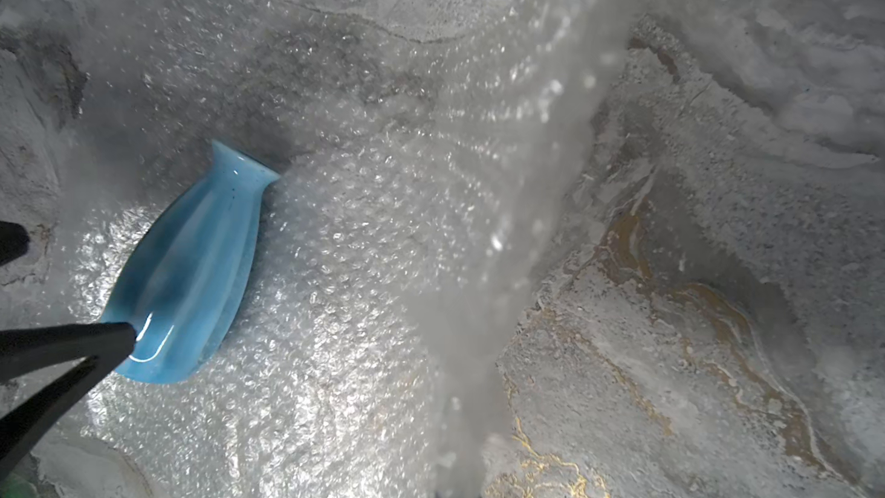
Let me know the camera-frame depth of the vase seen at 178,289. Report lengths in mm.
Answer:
227
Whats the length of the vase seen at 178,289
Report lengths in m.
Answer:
0.135
